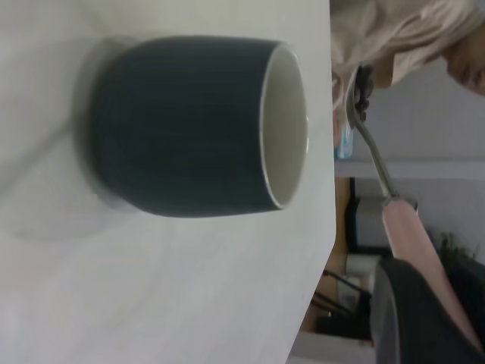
need width of the cup at pixel (189,125)
[centimetres]
11.3cm.
